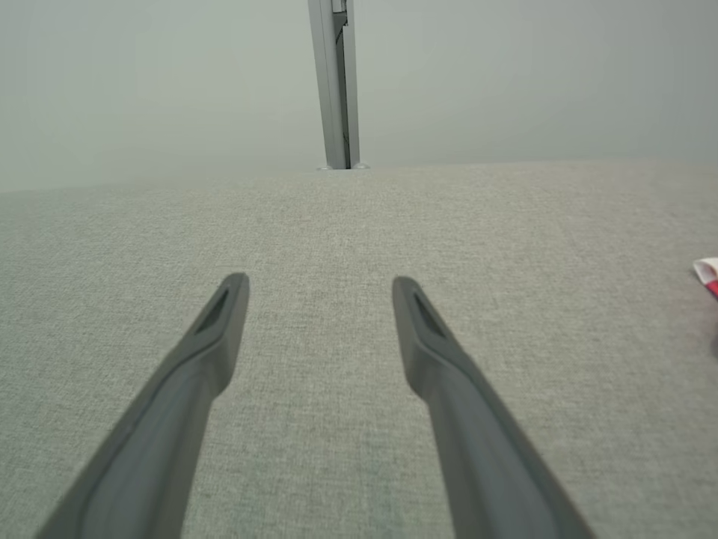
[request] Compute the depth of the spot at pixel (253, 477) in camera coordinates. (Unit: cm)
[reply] 14.9 cm
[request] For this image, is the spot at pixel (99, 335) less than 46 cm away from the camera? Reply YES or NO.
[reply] YES
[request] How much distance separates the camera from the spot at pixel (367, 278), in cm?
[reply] 23.7 cm
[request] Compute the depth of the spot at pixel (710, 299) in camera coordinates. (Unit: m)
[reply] 0.217 m
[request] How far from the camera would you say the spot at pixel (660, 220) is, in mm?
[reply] 281 mm
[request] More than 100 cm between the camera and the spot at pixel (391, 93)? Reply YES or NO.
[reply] NO
